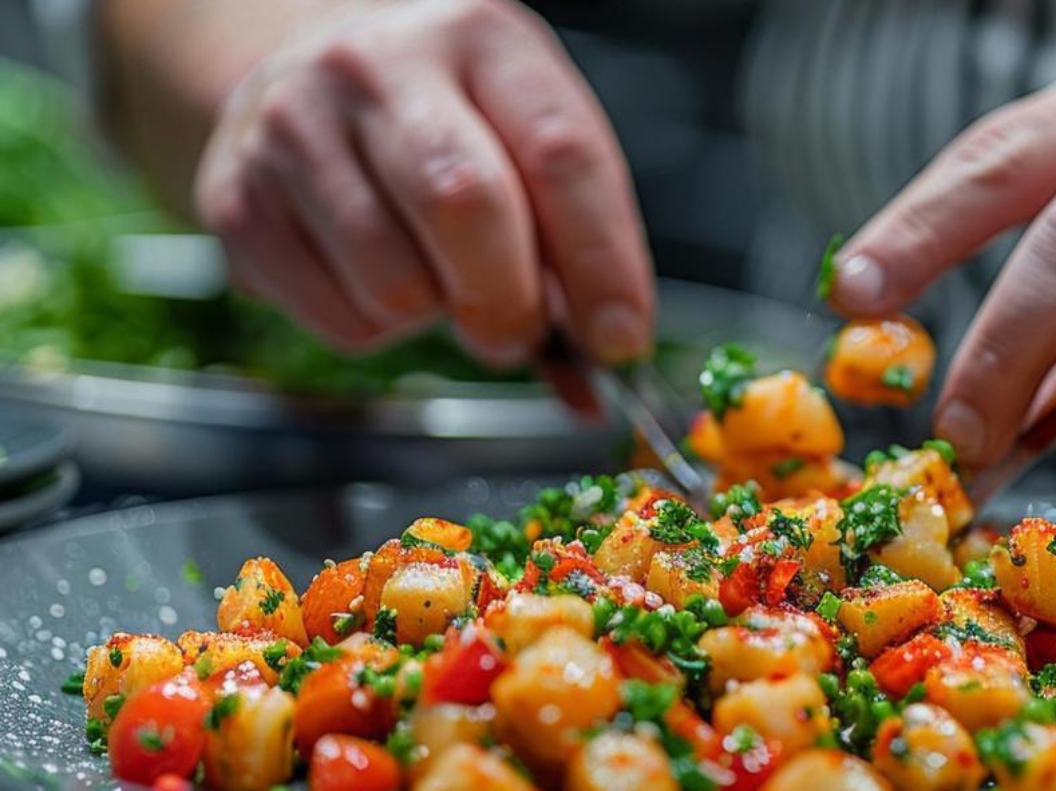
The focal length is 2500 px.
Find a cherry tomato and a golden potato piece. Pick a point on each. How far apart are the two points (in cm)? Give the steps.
Cherry tomato: pixel (158, 732), depth ~ 52.3 cm
Golden potato piece: pixel (554, 696), depth ~ 50.7 cm
Offset across the image ~ 8.5 cm
Depth offset = 52.3 - 50.7 = 1.6 cm
Distance = sqrt(offset across the image**2 + depth offset**2) = sqrt(8.5**2 + 1.6**2) = 8.6 cm
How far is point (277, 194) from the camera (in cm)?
77.4
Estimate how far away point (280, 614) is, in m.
0.587
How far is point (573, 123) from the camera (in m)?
0.730
